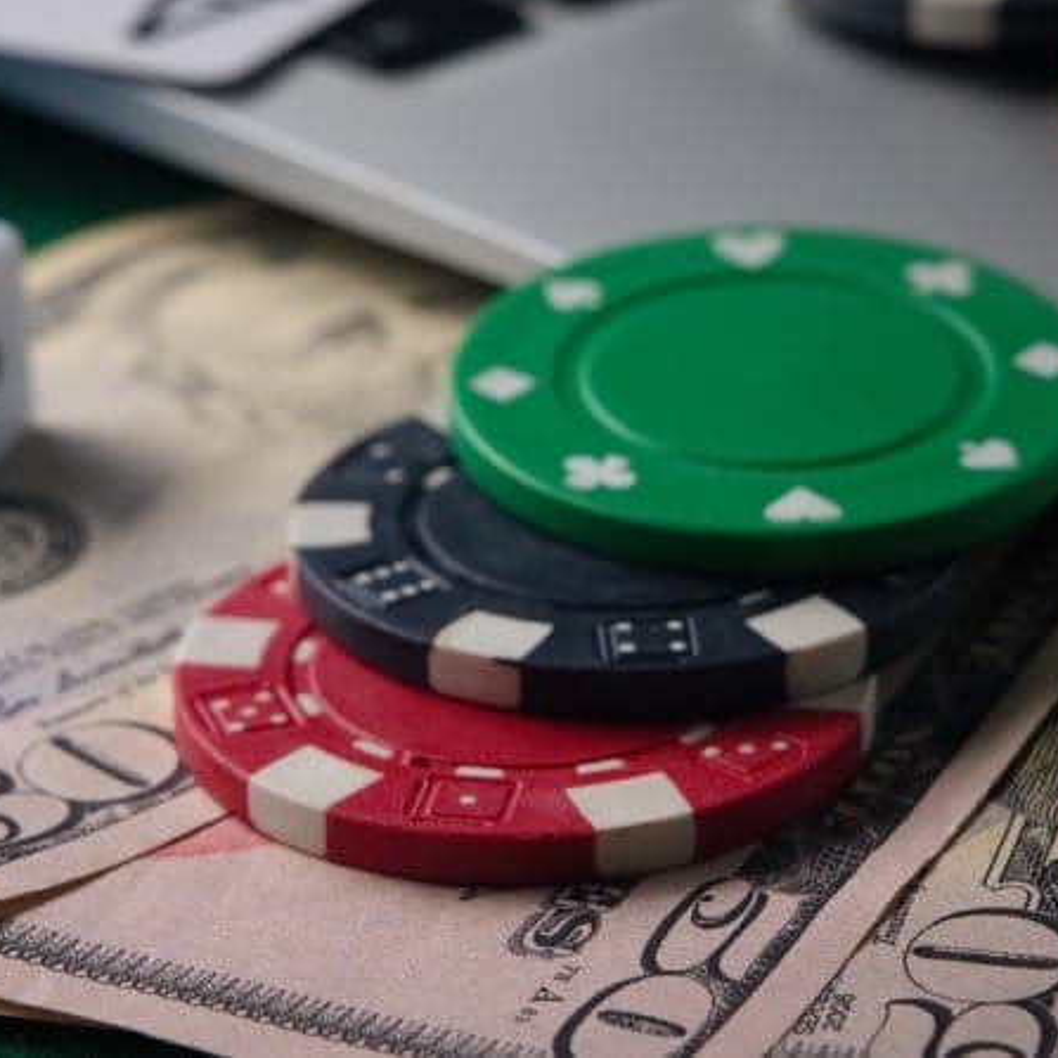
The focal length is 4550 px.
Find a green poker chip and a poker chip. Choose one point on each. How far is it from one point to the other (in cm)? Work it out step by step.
Green poker chip: pixel (772, 403), depth ≈ 28.3 cm
Poker chip: pixel (481, 763), depth ≈ 26.2 cm
Gap across the image ≈ 2.8 cm
Depth gap = 28.3 - 26.2 = 2.1 cm
Distance = sqrt(gap across the image^2 + depth gap^2) = sqrt(2.8^2 + 2.1^2) = 3.5 cm
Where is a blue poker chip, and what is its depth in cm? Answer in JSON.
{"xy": [576, 602], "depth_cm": 26.9}
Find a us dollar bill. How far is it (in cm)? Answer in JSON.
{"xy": [462, 952], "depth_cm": 25.3}
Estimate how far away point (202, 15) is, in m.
0.338
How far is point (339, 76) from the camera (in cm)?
33.1
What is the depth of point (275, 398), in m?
0.311
